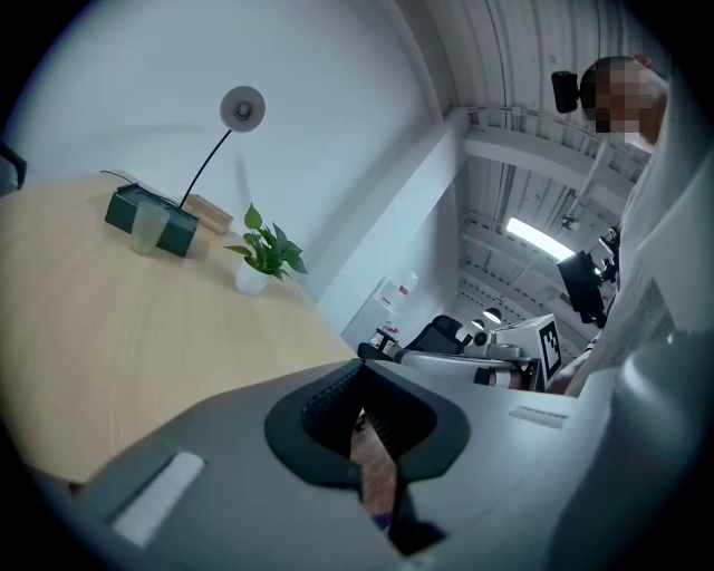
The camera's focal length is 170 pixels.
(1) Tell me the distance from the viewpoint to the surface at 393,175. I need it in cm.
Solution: 118 centimeters.
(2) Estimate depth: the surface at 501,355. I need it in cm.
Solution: 13 centimeters.
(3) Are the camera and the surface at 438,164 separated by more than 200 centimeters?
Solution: Nope.
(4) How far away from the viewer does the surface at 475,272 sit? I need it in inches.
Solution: 159 inches.
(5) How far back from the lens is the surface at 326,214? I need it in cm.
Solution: 110 centimeters.
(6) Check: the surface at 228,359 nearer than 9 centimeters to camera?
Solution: Nope.
